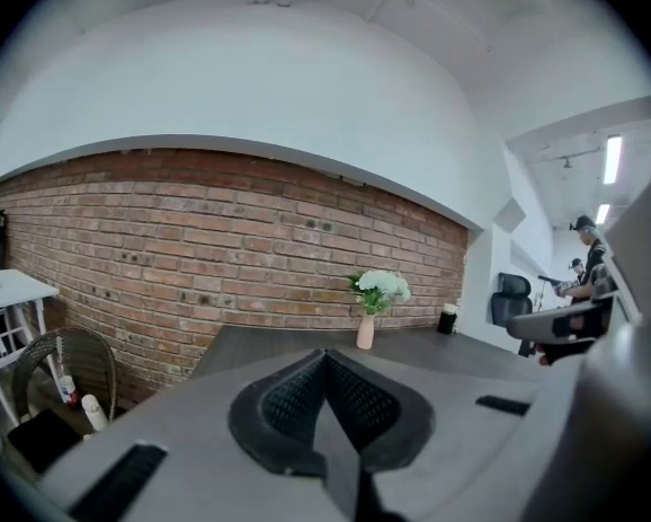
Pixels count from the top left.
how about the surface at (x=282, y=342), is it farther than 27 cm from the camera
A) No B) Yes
B) Yes
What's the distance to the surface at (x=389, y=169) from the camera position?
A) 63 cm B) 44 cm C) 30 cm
A) 63 cm
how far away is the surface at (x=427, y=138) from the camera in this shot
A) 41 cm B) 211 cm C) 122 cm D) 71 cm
D) 71 cm
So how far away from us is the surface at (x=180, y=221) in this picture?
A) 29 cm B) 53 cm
B) 53 cm
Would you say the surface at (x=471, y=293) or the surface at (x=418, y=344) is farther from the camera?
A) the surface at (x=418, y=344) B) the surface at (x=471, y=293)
B) the surface at (x=471, y=293)
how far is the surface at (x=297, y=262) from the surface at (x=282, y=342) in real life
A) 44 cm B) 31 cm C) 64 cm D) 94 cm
B) 31 cm
